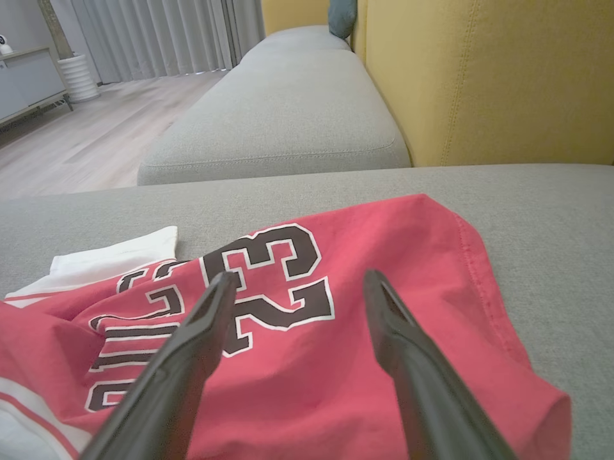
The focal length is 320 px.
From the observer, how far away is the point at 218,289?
0.095 m

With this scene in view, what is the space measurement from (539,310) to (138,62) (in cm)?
428.7

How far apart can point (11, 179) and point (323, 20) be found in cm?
229.3

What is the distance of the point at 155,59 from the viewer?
11.371 ft

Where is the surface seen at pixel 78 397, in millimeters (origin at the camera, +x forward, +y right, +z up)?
(156, -123, -90)

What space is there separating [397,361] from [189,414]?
0.052 m

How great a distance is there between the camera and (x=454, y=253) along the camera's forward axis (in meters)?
0.242

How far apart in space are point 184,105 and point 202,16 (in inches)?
58.34

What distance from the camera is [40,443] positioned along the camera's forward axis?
15.7 centimetres

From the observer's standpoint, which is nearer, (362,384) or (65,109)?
(362,384)

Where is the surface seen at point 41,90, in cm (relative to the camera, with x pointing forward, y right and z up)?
(239.8, -206.7, 109.6)

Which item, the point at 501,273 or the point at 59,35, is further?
the point at 59,35

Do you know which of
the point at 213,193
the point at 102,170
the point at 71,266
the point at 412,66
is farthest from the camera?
the point at 102,170

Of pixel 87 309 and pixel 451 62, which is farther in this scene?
pixel 451 62

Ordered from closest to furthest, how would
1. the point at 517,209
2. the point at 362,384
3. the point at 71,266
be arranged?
the point at 362,384
the point at 71,266
the point at 517,209

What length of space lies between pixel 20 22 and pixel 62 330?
3.750 meters

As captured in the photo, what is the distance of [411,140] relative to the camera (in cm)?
64.4

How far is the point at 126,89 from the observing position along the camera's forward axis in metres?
3.149

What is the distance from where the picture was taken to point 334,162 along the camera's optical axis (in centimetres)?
60.2

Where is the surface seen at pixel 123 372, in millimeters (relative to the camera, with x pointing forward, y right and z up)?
(172, -107, -83)

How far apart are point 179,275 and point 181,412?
154 millimetres

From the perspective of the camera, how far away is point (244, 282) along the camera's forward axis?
21.1cm

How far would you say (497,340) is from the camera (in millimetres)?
194
